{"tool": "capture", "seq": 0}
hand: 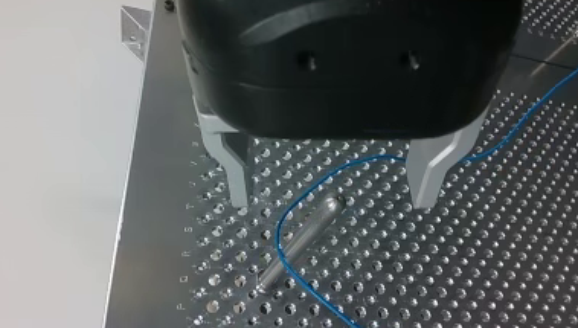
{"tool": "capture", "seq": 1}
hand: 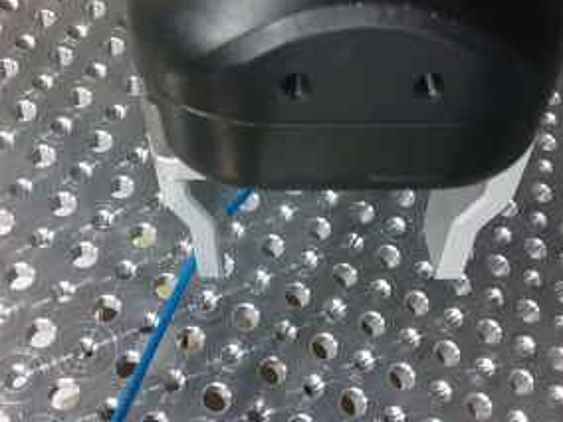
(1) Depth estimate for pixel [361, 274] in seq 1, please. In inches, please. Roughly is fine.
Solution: 9
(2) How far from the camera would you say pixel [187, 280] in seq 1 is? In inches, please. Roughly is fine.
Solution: 8
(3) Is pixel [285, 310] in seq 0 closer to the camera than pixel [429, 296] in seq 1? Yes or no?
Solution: No
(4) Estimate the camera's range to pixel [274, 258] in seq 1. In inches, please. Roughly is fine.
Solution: 8
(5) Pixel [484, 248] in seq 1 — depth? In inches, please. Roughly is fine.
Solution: 9
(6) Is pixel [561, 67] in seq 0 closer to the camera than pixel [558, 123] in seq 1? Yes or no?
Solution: No
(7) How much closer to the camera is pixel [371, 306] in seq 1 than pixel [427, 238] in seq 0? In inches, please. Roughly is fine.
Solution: 9
